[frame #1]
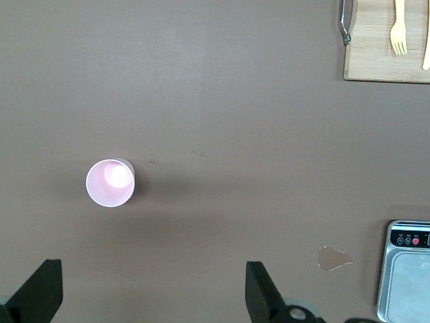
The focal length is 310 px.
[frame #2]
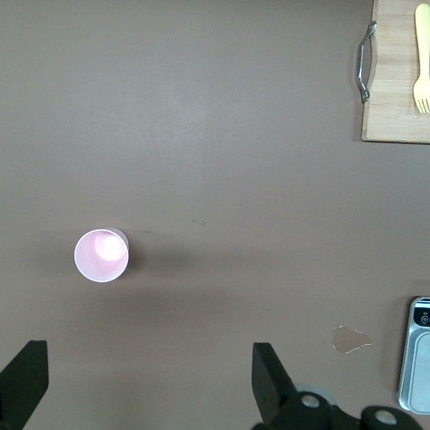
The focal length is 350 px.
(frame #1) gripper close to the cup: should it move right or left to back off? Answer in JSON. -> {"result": "right"}
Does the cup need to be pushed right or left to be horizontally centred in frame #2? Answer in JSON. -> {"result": "right"}
